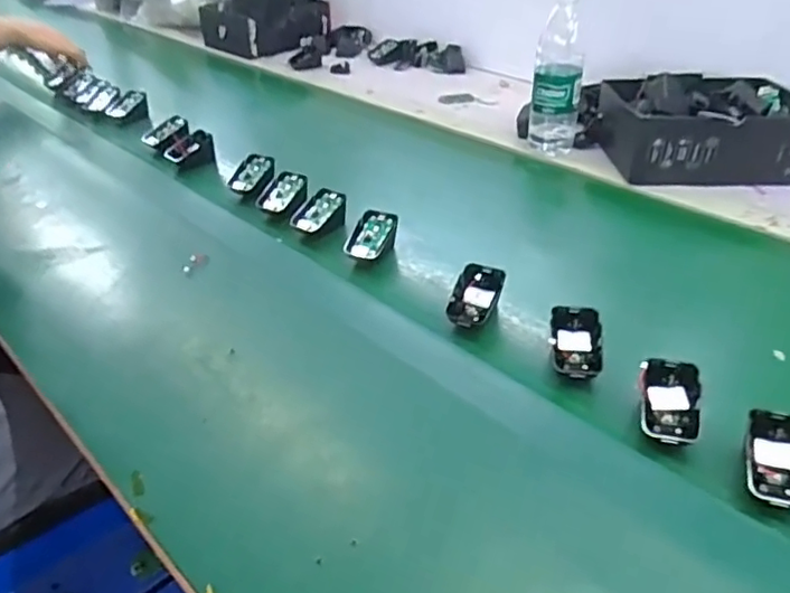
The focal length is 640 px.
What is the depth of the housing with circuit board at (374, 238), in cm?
73.4
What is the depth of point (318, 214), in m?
0.768
